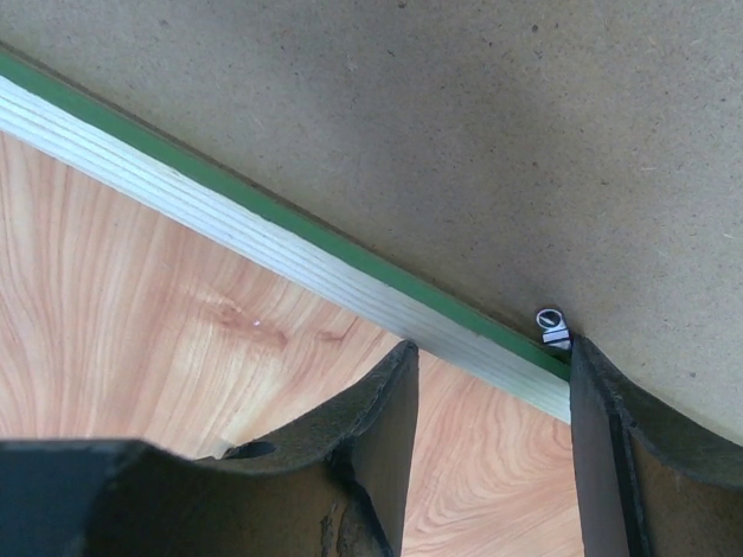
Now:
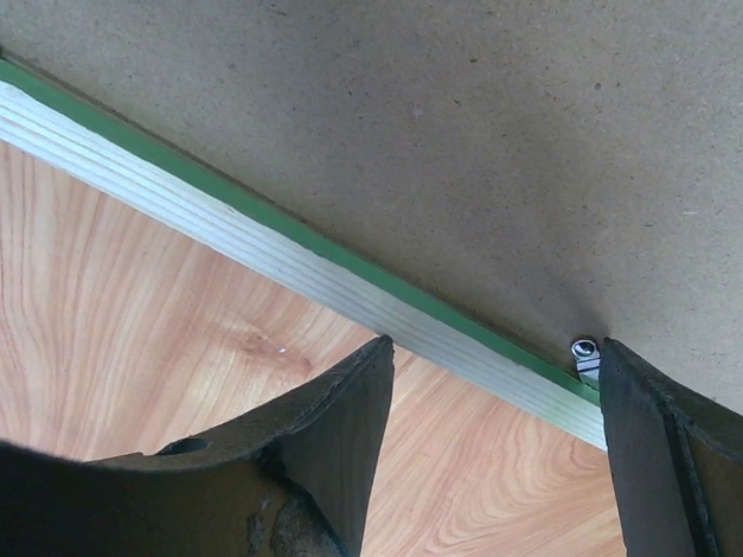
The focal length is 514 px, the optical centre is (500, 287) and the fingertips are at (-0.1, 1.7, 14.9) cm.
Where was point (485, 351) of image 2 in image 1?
[445, 322]
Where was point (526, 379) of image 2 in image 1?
[490, 353]
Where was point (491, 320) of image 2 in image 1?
[451, 288]
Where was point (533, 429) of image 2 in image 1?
[513, 408]
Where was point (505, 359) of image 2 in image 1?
[466, 330]
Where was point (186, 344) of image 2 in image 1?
[166, 316]
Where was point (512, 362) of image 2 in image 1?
[473, 333]
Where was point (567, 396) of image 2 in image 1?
[534, 370]
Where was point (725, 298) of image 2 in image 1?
[696, 263]
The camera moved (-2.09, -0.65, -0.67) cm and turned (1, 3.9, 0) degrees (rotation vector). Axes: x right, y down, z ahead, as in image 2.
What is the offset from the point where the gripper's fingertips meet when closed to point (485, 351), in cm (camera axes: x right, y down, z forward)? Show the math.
In image 1: (445, 322)
Lens distortion: small
Corrected for the turn = (445, 322) rotated by (-1, -3.9, 0) degrees = (409, 331)
Shift in x = 409 - 485 = -76 px
Pixels from centre = 409 - 500 = -91 px
Depth = (focal length × move right - pixels from centre × move ahead) / shift = (514 × (-2.09) - (-91) × (-0.67)) / (-76) = (-1074.26 - 60.97) / (-76) = -1135.23 / (-76) = 14.9 cm
Right of the camera = (x - centre x) × depth / focal length = (485 - 500) × 14.9 / 514 = -0.4 cm
Down from the camera = (y - centre y) × depth / focal length = (351 - 287) × 14.9 / 514 = 1.9 cm
Offset = (right, down, depth) - fingertips = (-0.4, 1.9, 14.9) - (-0.1, 1.7, 14.9) = (-0.3, 0.2, 0.0) cm
Between the fingers? yes
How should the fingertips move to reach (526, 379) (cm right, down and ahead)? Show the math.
In image 1: (490, 353)
Lens distortion: small
Corrected for the turn = (490, 353) rotated by (-1, -3.9, 0) degrees = (455, 362)
Shift in x = 455 - 526 = -71 px
Pixels from centre = 455 - 500 = -45 px
Depth = (focal length × move right - pixels from centre × move ahead) / shift = (514 × (-2.09) - (-45) × (-0.67)) / (-71) = (-1074.26 - 30.15) / (-71) = -1104.41 / (-71) = 15.6 cm
Right of the camera = (x - centre x) × depth / focal length = (526 - 500) × 15.6 / 514 = 0.8 cm
Down from the camera = (y - centre y) × depth / focal length = (379 - 287) × 15.6 / 514 = 2.8 cm
Offset = (right, down, depth) - fingertips = (0.8, 2.8, 15.6) - (-0.1, 1.7, 14.9) = (0.9, 1.1, 0.7) cm
Between the fingers? maybe
